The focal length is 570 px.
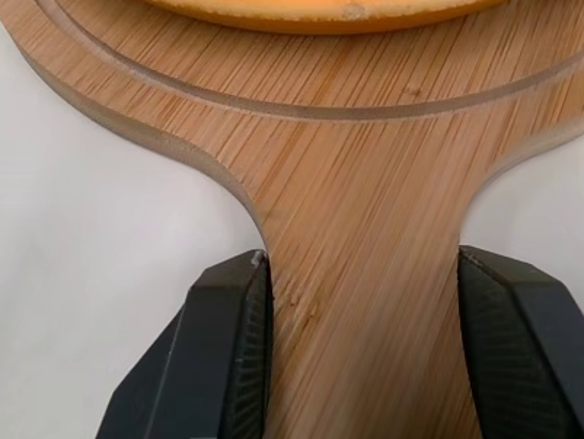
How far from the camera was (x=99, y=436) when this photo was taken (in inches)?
2.43

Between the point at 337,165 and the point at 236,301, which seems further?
the point at 337,165

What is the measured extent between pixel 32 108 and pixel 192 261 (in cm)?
6.2

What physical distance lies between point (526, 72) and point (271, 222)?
0.062m

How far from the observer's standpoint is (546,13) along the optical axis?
121 mm

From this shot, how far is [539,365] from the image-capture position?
63mm

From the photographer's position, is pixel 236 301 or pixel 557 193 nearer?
pixel 236 301

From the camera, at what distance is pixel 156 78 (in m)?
0.121

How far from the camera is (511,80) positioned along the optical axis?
0.377ft

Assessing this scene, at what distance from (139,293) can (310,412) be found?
4.5cm

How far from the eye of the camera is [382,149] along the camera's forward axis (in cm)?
10.9

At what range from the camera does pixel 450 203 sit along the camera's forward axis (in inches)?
4.04

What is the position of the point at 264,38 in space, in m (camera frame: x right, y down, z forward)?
(-0.006, -0.038, 0.121)

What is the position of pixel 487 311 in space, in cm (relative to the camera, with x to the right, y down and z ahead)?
(2.8, 1.3, 8.0)

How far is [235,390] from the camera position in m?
0.064

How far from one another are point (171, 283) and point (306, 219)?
0.033 metres

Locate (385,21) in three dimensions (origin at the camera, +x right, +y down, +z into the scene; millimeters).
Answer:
(18, -38, 109)

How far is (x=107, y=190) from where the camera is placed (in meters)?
0.129

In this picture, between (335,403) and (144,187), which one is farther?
(144,187)

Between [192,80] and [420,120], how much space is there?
4.7 centimetres

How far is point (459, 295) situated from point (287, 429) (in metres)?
0.034
